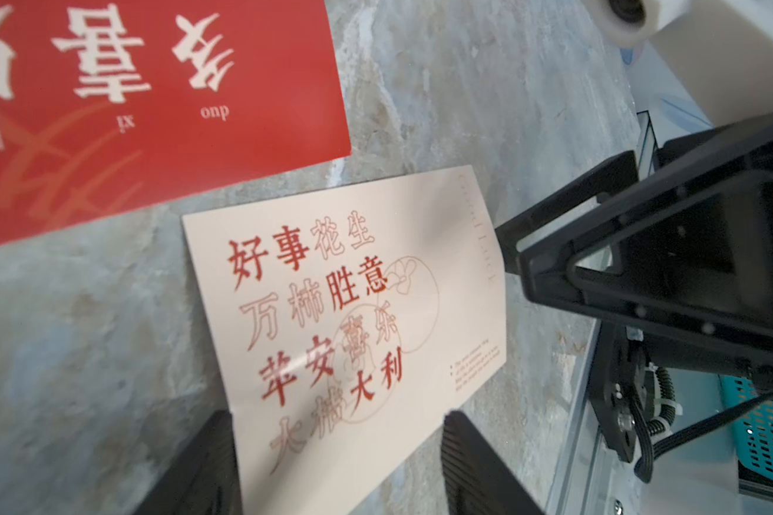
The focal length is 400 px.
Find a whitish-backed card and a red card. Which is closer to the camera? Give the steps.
Whitish-backed card: at (353, 279), depth: about 13.2 cm
Red card: at (55, 20), depth: about 8.2 cm
Depths: 8.2 < 13.2
Answer: red card
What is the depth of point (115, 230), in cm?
8.8
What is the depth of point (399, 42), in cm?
16.7
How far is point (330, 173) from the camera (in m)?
0.132
